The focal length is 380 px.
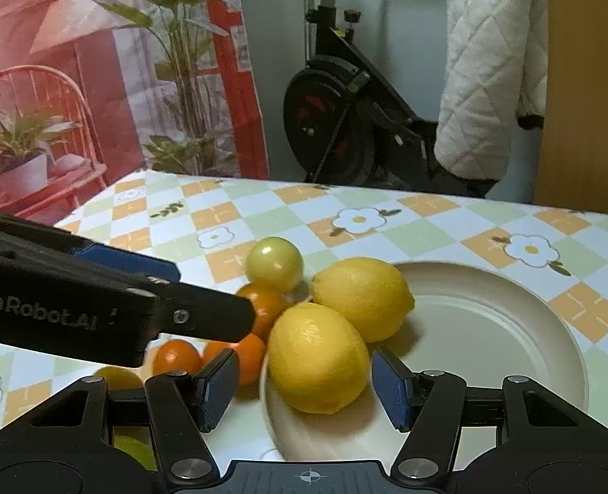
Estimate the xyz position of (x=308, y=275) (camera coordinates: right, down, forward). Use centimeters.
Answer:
(0.4, 2.4, 33.3)

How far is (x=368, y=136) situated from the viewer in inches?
46.10

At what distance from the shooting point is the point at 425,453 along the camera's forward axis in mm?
58

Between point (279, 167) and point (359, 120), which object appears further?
point (279, 167)

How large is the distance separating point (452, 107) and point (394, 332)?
604mm

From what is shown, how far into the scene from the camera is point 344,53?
109.0 cm

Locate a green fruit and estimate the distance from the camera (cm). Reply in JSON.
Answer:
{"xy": [275, 262], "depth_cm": 29.1}

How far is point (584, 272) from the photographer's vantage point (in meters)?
0.276

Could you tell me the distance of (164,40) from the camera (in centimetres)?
87.0

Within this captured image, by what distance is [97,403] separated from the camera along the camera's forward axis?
7.1 centimetres

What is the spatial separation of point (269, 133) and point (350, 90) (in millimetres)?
519

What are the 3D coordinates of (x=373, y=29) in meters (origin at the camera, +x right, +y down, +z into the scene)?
(0.255, -0.811, 1.253)

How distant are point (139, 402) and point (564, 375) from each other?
0.220 meters

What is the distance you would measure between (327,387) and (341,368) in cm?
1.2

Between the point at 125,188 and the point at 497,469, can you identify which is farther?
the point at 125,188

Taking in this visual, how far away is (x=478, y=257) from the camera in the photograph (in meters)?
0.319

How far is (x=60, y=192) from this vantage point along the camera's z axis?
85.0 centimetres

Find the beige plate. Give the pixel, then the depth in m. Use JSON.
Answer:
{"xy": [503, 331], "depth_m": 0.231}

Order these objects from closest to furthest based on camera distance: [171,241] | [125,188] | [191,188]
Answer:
[171,241]
[191,188]
[125,188]
